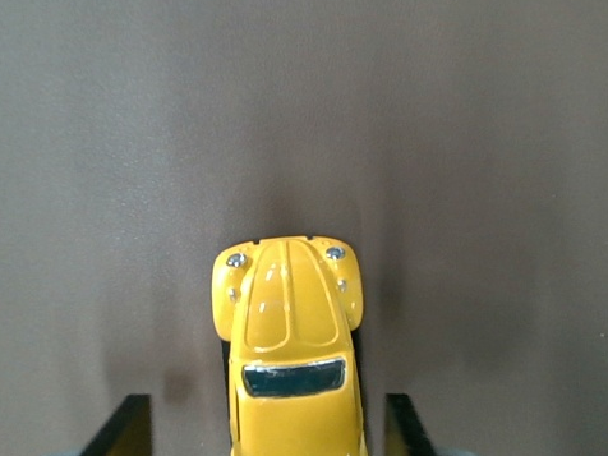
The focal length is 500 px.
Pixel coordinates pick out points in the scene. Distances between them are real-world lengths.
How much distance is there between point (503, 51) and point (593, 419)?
0.14 metres

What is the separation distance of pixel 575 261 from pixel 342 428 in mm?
103

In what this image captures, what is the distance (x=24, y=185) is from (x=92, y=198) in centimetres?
2.2

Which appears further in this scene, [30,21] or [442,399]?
[442,399]

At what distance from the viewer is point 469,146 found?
17.0cm

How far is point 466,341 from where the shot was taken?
0.18m

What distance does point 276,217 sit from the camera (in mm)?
168

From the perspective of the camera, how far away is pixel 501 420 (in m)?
0.18

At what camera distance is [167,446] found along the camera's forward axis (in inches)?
6.75

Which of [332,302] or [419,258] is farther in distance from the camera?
[419,258]

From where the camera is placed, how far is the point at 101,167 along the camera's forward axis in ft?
0.53

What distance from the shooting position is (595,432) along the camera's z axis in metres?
0.18

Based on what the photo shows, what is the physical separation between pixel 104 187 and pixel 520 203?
0.466 ft

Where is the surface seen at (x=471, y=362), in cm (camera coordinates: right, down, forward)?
(6.0, 4.8, 17.7)

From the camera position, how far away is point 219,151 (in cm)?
16.4

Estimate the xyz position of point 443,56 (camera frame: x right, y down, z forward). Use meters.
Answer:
(0.047, -0.058, 0.167)

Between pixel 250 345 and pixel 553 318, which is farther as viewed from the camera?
pixel 553 318

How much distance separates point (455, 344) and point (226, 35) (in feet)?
0.43

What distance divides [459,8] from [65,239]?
15.2cm

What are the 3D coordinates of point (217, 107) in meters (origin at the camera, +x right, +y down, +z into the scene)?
(-0.028, -0.040, 0.163)

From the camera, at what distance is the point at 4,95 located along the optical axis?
0.16 m
